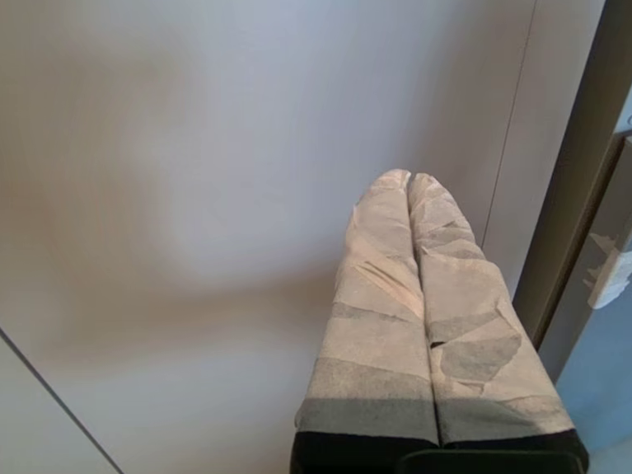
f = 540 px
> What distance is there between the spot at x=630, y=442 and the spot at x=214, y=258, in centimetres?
~103.9 centimetres.
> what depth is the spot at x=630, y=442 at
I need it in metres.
~1.077 metres.
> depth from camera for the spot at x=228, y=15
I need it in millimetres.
~327 millimetres.
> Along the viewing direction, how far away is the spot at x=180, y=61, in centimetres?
~33.9 centimetres.
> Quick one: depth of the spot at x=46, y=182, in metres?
~0.372 metres.
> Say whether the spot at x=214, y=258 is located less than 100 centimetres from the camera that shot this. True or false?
True.
